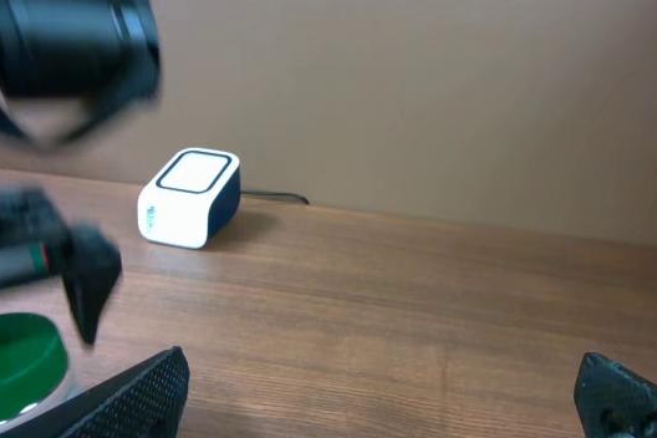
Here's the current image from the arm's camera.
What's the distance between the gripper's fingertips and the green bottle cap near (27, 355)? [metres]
~0.228 metres
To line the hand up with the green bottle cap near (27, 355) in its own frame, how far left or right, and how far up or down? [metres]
0.191 metres left, 0.083 metres down
